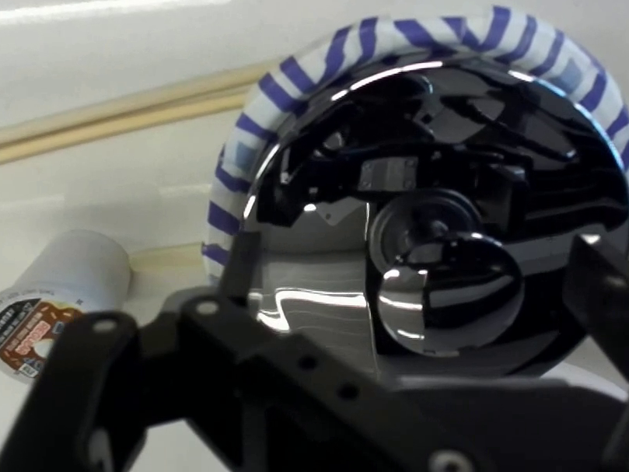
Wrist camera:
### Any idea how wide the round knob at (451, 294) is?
4.4 centimetres

